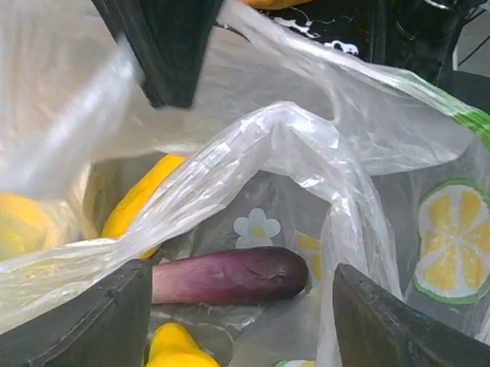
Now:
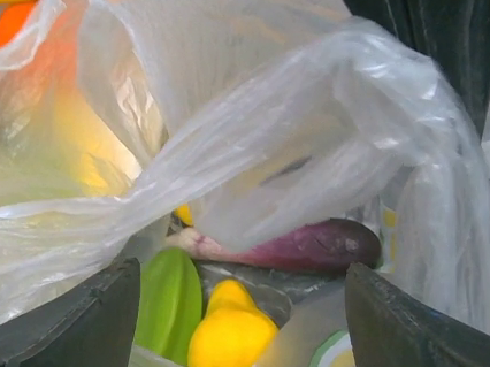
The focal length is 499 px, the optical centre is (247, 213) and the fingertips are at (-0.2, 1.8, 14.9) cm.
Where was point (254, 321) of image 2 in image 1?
[197, 362]
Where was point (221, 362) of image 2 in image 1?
out of view
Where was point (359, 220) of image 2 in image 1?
[284, 246]
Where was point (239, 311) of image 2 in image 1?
[180, 353]
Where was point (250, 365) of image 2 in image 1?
out of view
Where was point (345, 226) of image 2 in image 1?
[272, 252]
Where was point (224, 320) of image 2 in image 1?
[166, 364]
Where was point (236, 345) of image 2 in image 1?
out of view
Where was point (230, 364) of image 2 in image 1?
out of view
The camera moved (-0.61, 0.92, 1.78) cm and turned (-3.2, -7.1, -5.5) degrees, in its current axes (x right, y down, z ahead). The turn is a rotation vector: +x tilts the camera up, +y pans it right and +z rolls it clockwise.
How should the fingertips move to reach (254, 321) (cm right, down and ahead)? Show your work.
Same point in image 1: (197, 362)
Lens distortion: small
Without the rotation = (197, 362) rotated by (3.2, 7.1, 5.5) degrees = (247, 329)
Shift in y = 329 - 321 = 8 px, too small to triangulate
Depth ≈ 33.8 cm
Right of the camera = (x - centre x) · depth / focal length = (254 - 247) · 33.8 / 499 = 0.5 cm
Down from the camera = (y - centre y) · depth / focal length = (321 - 213) · 33.8 / 499 = 7.3 cm
Offset = (right, down, depth) - fingertips = (0.5, 7.3, 33.8) - (-0.2, 1.8, 14.9) = (0.7, 5.5, 18.9) cm
If I closed now, would that point be between the fingertips? no
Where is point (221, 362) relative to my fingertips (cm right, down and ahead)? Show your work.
Same point in image 1: out of view, so can't triangulate
Depth ≈ 33.0 cm
Right of the camera = (x - centre x) · depth / focal length = (221 - 247) · 33.0 / 499 = -1.7 cm
Down from the camera = (y - centre y) · depth / focal length = (362 - 213) · 33.0 / 499 = 9.9 cm
Offset = (right, down, depth) - fingertips = (-1.7, 9.9, 33.0) - (-0.2, 1.8, 14.9) = (-1.5, 8.1, 18.1) cm
If I closed now, would that point be between the fingertips? no
